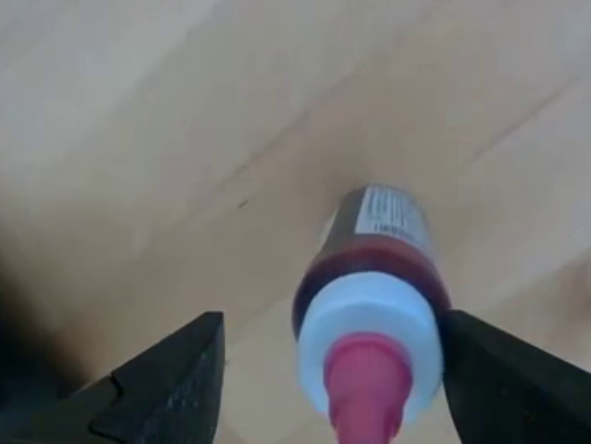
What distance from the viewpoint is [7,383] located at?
0.666 ft

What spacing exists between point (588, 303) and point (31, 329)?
0.217 metres

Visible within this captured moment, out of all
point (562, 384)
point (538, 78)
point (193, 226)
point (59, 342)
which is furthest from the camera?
point (59, 342)

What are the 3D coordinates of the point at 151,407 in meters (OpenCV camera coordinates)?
(-0.018, 0.024, 0.065)

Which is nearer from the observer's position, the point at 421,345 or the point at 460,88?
the point at 421,345

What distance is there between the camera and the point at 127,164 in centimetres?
19.4

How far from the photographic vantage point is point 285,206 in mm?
189

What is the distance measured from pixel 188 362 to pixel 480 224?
5.18 inches

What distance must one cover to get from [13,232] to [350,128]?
5.51 inches

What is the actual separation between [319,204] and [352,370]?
0.105 metres

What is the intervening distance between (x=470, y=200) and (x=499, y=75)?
41 millimetres

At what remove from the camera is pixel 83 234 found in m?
0.203

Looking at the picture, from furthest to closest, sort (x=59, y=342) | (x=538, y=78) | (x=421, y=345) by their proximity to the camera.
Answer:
(x=59, y=342), (x=538, y=78), (x=421, y=345)

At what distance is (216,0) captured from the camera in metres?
0.176

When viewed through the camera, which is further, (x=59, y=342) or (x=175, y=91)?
(x=59, y=342)

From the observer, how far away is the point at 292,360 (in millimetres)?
204

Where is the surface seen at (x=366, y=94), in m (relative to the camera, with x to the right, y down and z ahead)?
(0.023, -0.042, 0.177)

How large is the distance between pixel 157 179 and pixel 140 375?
0.129 meters

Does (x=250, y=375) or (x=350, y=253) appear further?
(x=250, y=375)

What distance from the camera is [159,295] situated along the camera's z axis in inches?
8.06

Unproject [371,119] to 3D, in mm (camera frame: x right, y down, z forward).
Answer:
(25, -34, 179)

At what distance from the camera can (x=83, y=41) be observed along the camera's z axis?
0.185m

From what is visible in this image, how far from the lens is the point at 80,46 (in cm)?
18.5
